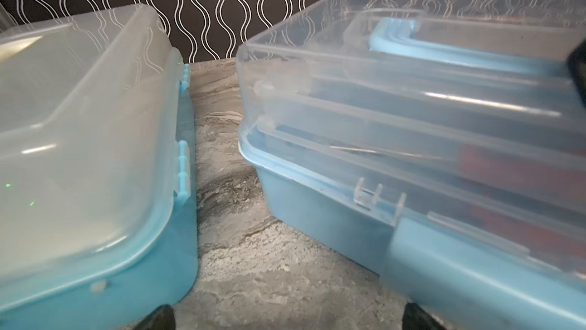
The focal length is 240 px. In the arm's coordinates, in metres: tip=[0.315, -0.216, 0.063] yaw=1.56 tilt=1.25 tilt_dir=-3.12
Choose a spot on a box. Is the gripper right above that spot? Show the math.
Box: at (73, 202)
Going straight down, the gripper lands at: (298, 328)
Gap right in the picture: about -0.082 m
Gap up in the picture: about 0.023 m
Picture right, in the arm's axes = (cos(yaw), sin(yaw)) = (cos(1.56), sin(1.56)) = (0.011, 1.000)
Picture up, in the arm's axes = (-sin(yaw), cos(yaw)) = (-1.000, 0.011)
Move = gap right * picture right + gap up * picture up = -0.082 * (0.011, 1.000) + 0.023 * (-1.000, 0.011) = (-0.024, -0.082) m
Target = tip + move = (0.315, -0.216) + (-0.024, -0.082) = (0.291, -0.298) m
Distance to move = sqrt((-0.024)^2 + (-0.082)^2) = 0.085 m
Lined up (within 0.02 m)? 0.085 >= 0.02, so no
